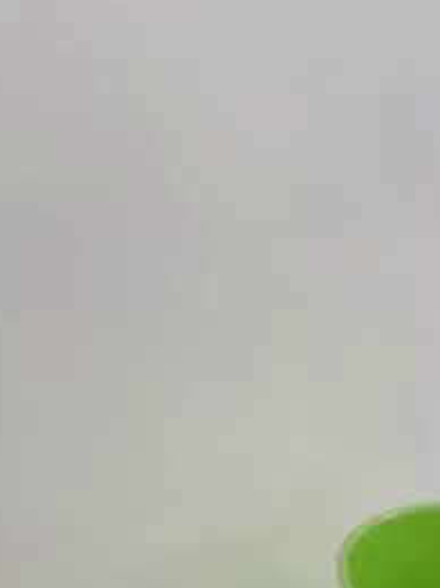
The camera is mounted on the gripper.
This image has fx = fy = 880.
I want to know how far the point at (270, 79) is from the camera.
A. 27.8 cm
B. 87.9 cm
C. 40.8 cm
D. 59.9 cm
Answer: C
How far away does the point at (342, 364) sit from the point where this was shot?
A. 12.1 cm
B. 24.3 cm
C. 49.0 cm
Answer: C
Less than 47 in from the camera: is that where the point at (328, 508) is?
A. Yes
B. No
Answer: A
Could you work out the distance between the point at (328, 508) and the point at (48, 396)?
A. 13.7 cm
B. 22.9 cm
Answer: B
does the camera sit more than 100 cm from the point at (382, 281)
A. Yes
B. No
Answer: B
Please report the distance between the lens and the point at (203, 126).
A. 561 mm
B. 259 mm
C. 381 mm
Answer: C
